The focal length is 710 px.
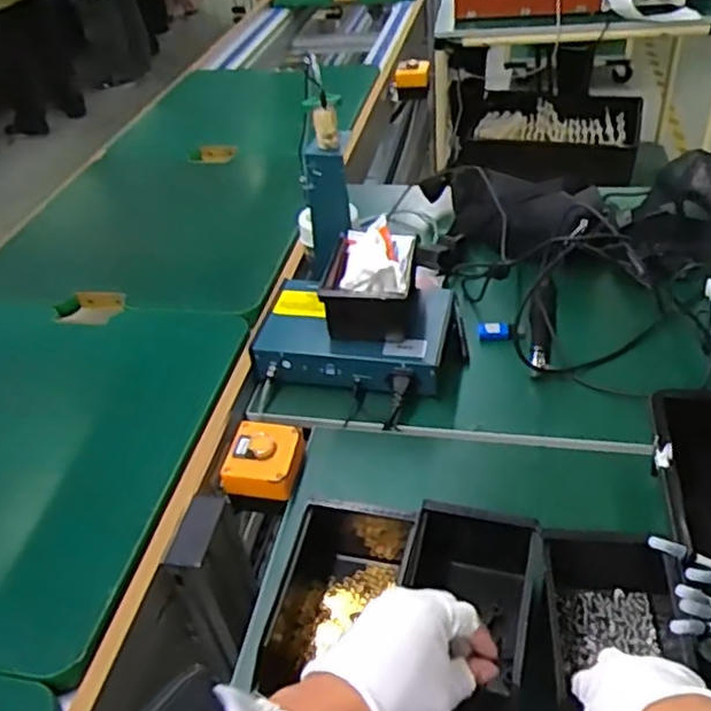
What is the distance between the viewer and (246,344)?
0.878m

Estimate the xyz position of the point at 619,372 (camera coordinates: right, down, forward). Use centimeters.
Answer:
(31.6, 2.0, 84.4)

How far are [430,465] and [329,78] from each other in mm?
988

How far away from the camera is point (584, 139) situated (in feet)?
7.144

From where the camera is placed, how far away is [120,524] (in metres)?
1.088

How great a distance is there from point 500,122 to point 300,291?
5.155 ft

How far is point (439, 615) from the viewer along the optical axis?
0.465 metres

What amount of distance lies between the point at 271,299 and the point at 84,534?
18.25 inches

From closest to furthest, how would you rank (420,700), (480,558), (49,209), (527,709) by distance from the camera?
(420,700) → (527,709) → (480,558) → (49,209)

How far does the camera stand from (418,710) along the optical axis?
17.40 inches

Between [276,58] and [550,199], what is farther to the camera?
[276,58]

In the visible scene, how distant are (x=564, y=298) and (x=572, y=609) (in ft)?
1.759

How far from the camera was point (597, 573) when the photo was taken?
25.36 inches

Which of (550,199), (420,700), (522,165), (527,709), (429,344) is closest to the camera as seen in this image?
(420,700)

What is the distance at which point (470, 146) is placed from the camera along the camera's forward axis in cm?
230.5

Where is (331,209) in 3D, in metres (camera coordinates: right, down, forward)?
(-0.032, -0.195, 0.941)

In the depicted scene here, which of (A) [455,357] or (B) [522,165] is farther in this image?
(B) [522,165]

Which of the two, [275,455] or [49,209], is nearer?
[275,455]

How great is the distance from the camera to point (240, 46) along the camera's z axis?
1.911m

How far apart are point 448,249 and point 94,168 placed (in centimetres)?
76.3

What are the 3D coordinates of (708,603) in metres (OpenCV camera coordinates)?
(0.265, 0.186, 0.533)

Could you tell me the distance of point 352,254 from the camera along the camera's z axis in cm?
89.2

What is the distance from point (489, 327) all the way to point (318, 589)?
0.410 m
